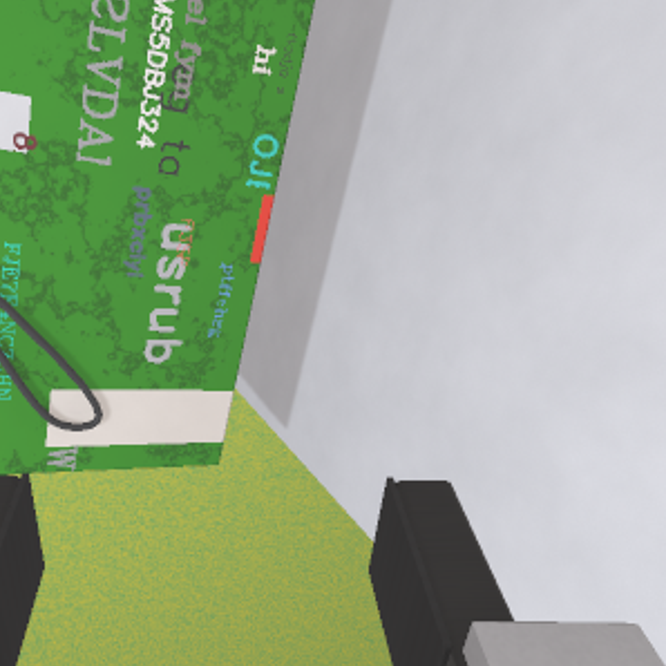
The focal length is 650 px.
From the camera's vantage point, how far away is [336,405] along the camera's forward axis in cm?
50.9

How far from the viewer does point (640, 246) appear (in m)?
0.32

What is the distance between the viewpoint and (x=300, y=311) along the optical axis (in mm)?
560

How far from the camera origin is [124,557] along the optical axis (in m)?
1.34

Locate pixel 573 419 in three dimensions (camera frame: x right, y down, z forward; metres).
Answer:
(0.114, 0.043, 0.341)

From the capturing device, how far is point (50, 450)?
0.41m

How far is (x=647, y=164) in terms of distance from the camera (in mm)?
320

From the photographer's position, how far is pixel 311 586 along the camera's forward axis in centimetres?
168.2

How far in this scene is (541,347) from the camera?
359mm

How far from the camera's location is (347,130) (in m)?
0.52
